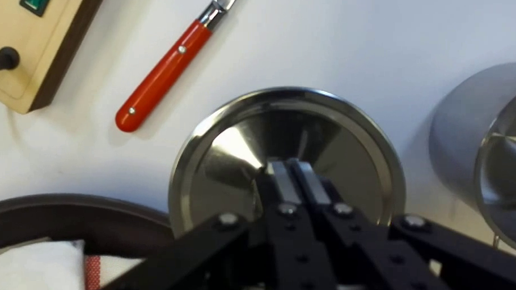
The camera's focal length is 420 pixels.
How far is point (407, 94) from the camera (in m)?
0.255
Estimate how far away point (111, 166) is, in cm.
29.4
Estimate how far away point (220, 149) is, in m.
0.182
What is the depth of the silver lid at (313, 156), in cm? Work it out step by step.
Actual size ≈ 9.4 cm
Opposite edges: (174, 163), (396, 153)
Size in the image = √((396 - 174)² + (163 - 153)²) = 222 px
Distance from the camera = focal length × actual size / size in the image = 420 × 9.4 / 222 = 17.8 cm
